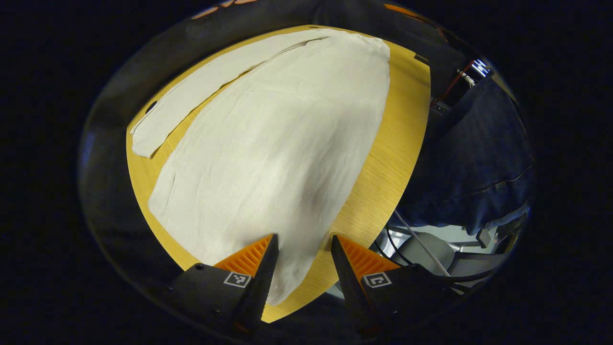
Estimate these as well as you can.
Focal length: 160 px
The table at (383, 177) and the trousers at (278, 143) sit about 12.5 centimeters from each other.
The distance from the camera to the spot at (274, 163) is 16.0 centimeters.
The table at (383, 177) is at a depth of 15.7 centimeters.
As the crow flies, the spot at (217, 247) to the spot at (274, 163) is 13.3 centimeters.
Between the trousers at (278, 143) and the spot at (342, 278), the one closer to the camera is the spot at (342, 278).
The spot at (255, 284) lies at roughly 6.4 centimeters from the camera.
Looking at the spot at (217, 247) and the spot at (210, 104), what sits nearer the lens is the spot at (217, 247).
From the spot at (338, 229) to the spot at (297, 273) it is 7.1 centimeters.
